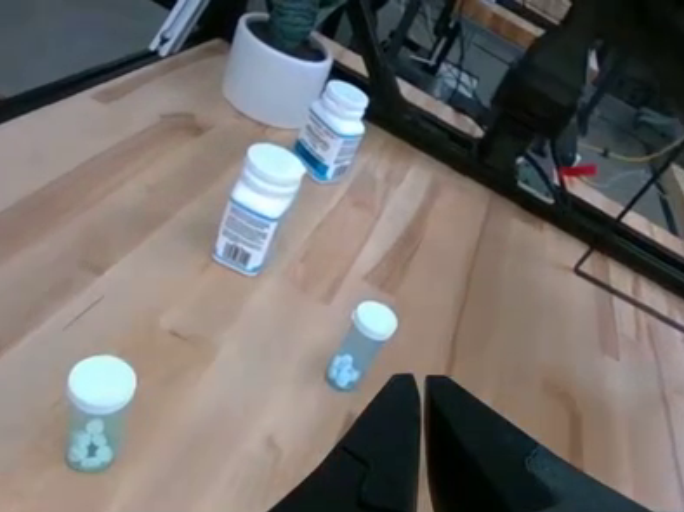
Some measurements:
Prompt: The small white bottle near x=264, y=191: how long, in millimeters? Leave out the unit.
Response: 91

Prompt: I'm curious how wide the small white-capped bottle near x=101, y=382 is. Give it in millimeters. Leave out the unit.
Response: 23

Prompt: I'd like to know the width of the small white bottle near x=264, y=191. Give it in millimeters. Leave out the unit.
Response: 36

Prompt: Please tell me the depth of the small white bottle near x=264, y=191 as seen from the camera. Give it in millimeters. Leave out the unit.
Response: 368

